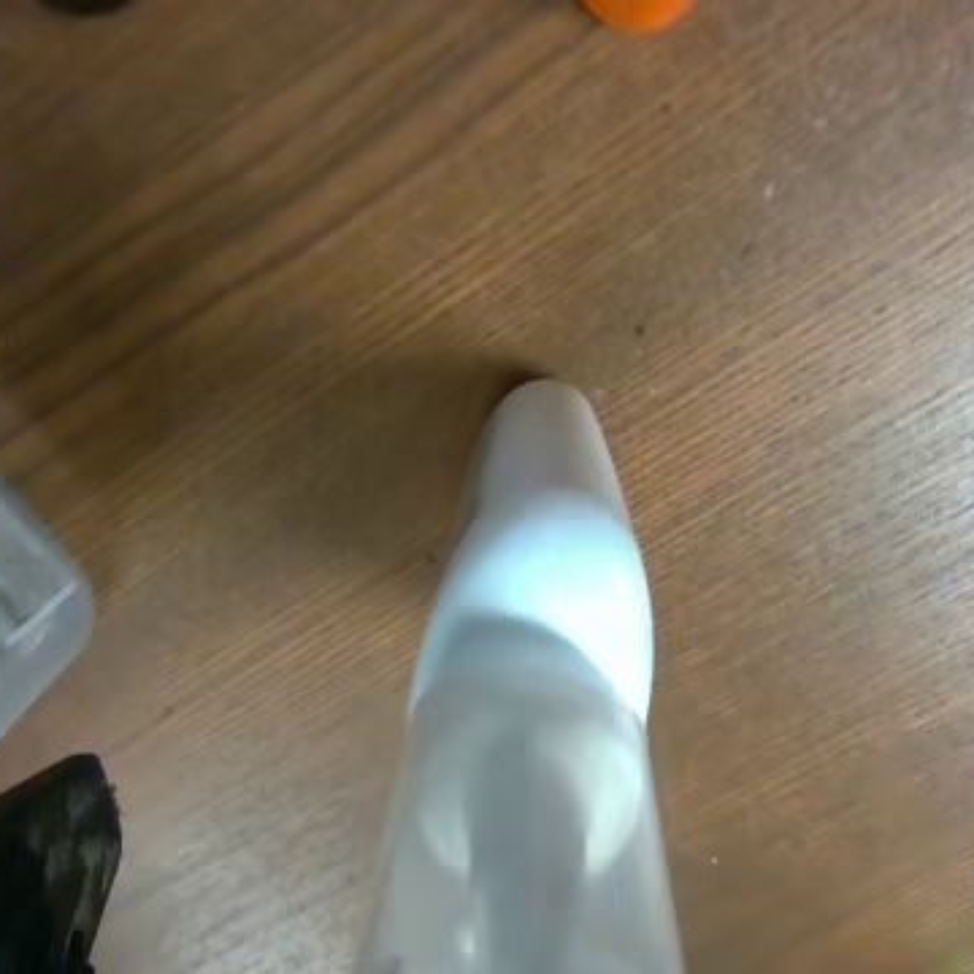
Input: how far forward along the approach axis is the white bottle near (x=558, y=639) relative to the finger tips
Output: 0.6 in
Input: how far to strafe and how far to raise or lower to aim at the white bottle near (x=558, y=639)
Output: right: 0.2 in, then up: 0.4 in
